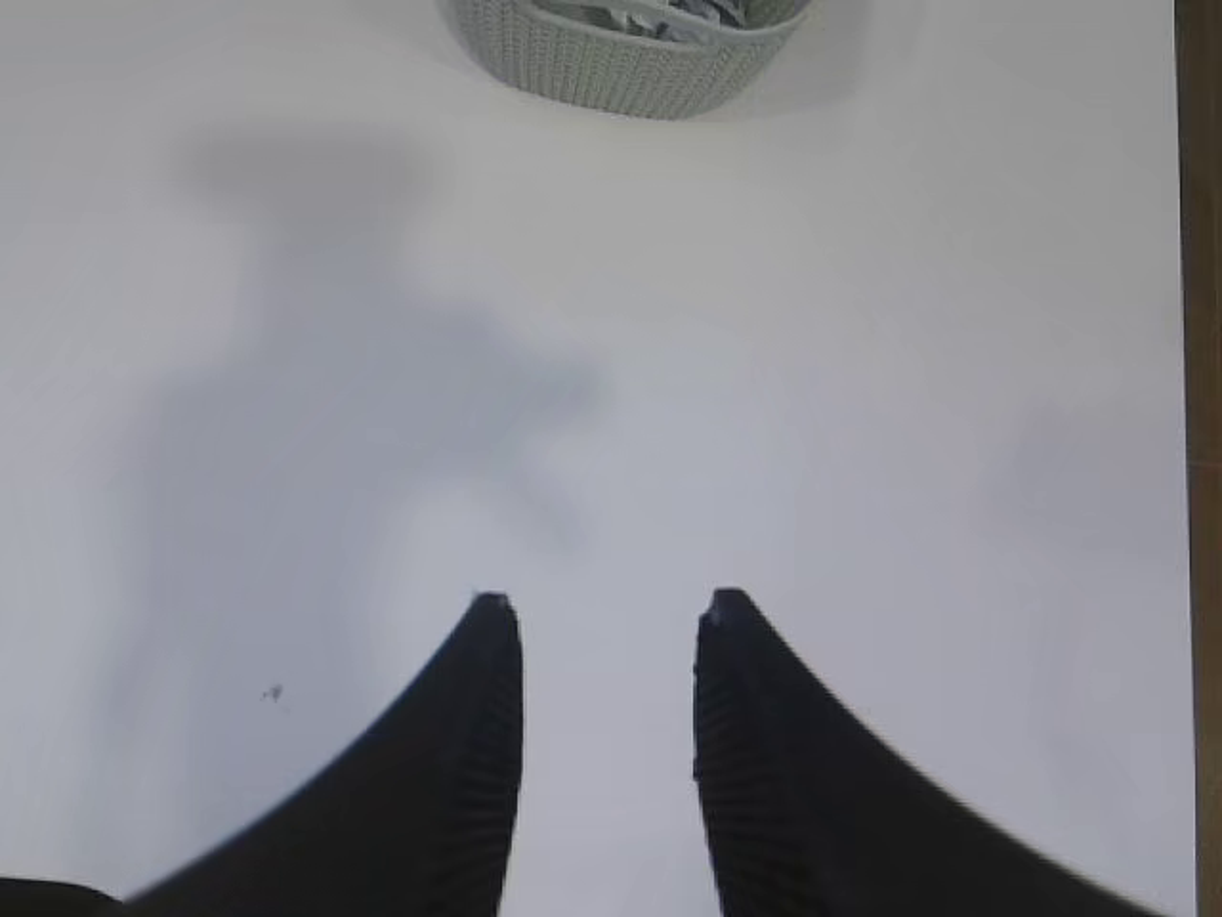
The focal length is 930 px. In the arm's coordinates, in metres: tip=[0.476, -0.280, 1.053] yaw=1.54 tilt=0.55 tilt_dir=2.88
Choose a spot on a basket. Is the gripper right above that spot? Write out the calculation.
Basket: at (611, 46)
Spot straight below the gripper: (507, 552)
Error right in the picture ≈ 0.037 m
Error up in the picture ≈ 0.191 m
Picture right, in the arm's axes = (cos(yaw), sin(yaw)) = (cos(1.54), sin(1.54)) = (0.031, 1.000)
Picture up, in the arm's axes = (-sin(yaw), cos(yaw)) = (-1.000, 0.031)
Move = error right × picture right + error up × picture up = 0.037 × (0.031, 1.000) + 0.191 × (-1.000, 0.031) = (-0.190, 0.043) m
New position = tip + move = (0.476, -0.280) + (-0.190, 0.043) = (0.286, -0.237) m
Distance to move = √((-0.190)² + 0.043²) = 0.195 m
Lined up (within 0.02 m)? 0.195 ≥ 0.02, so no
